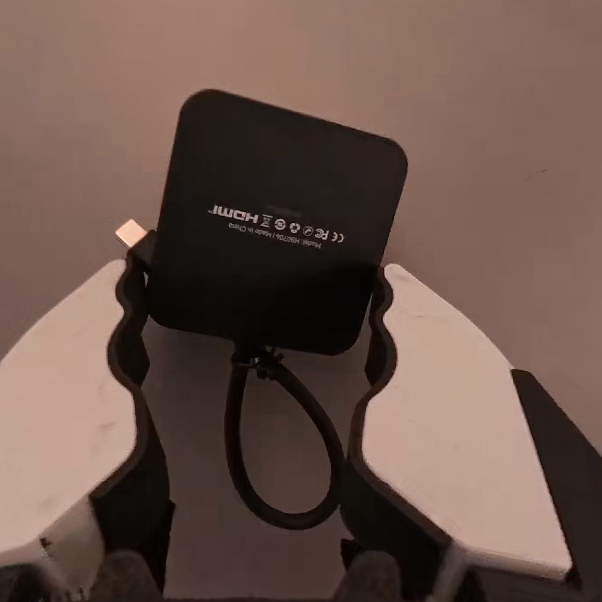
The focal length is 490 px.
checking depth order, point x=233, y=125 or point x=568, y=438 nearer the camera? Reply in plain English. -> I'd say point x=568, y=438.
checking depth order, point x=57, y=349 or point x=567, y=88 nearer the camera? Reply in plain English. -> I'd say point x=57, y=349.
checking depth order, point x=321, y=561 or point x=549, y=498 nearer the camera? Reply in plain English. -> I'd say point x=549, y=498.
please estimate depth for point x=84, y=593
Reply in plain English. -> Close to 2.6 inches.
How far is it from point x=57, y=349 over to point x=84, y=593? Reply in plain English. -> It's about 1.7 inches.
